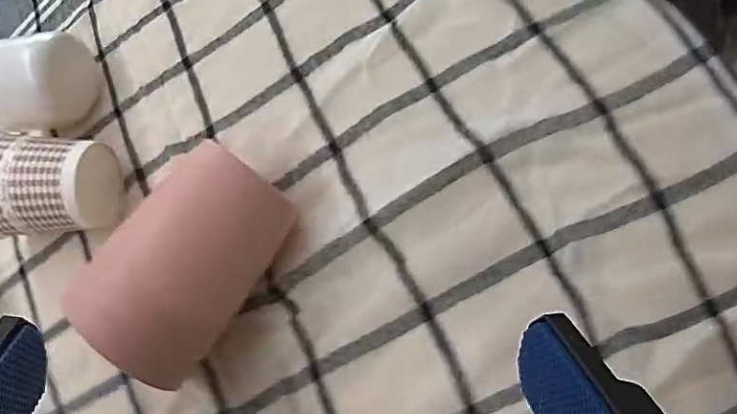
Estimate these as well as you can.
Operator: How long is the pink cup near (169, 281) from one end to the other? (in inches) Just the number.
Robot: 4.1
Operator: How much is the width of the pink cup near (169, 281)? (in inches) Just the number.
Robot: 2.6
Operator: The white cup near (41, 81) vs the cloth near (494, 133), which is nearer the lens?
Robot: cloth
Operator: From this vantage point, how far off is the pink cup near (169, 281)? (in inches) Just the number.
Robot: 9.6
